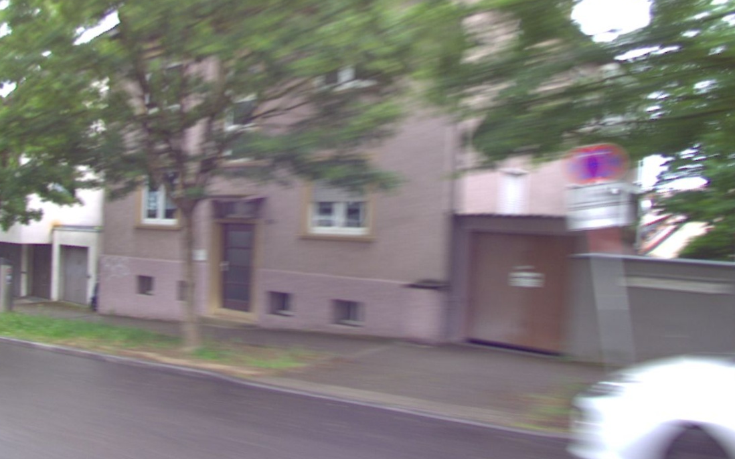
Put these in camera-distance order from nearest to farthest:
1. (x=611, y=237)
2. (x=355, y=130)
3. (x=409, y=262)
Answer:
(x=355, y=130) → (x=611, y=237) → (x=409, y=262)

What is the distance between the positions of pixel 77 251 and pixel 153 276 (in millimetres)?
7859

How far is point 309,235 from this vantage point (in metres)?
14.6

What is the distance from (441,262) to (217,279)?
6.18m

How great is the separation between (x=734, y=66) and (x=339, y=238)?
762cm

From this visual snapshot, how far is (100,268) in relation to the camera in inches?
751

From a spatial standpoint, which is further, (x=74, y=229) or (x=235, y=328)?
(x=74, y=229)

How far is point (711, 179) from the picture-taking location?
18784 mm

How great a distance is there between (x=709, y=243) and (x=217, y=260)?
609 inches

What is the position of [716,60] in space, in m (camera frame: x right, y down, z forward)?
(4.07, -1.93, 8.55)

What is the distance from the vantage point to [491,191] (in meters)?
14.4

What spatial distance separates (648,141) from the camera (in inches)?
380

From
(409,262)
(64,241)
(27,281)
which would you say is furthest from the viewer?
(27,281)

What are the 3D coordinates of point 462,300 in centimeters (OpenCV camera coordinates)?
(176, 131, 1294)

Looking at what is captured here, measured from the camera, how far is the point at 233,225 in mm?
16295

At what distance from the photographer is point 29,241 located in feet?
78.0

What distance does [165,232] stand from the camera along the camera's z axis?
57.5 feet

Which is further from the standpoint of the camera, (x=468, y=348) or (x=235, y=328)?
(x=235, y=328)

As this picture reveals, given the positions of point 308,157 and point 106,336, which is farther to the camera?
point 106,336

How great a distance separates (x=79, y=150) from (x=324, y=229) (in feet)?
17.6

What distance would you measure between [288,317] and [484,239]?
15.9 feet

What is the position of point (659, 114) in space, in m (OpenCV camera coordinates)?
(3.51, -1.36, 8.72)

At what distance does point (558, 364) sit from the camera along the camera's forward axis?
1052 centimetres
